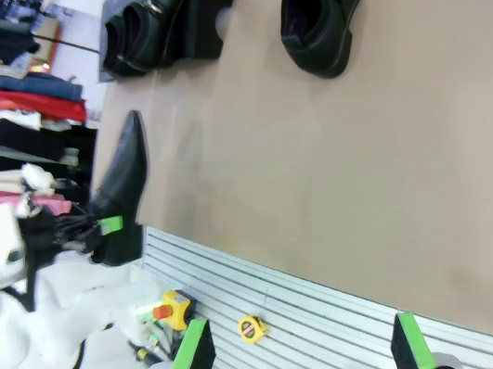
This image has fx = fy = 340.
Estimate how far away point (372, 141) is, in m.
0.419
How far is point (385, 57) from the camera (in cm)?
40.0
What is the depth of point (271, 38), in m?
0.502
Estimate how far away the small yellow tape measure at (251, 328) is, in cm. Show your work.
Actual size ≈ 5.8 cm
Endpoints: (243, 317), (259, 339)
Size in pixels = √((259 - 243)² + (339 - 317)²) = 27 px
Distance from the camera = focal length · actual size / size in pixels = 340 · 5.8 / 27 = 73.0 cm
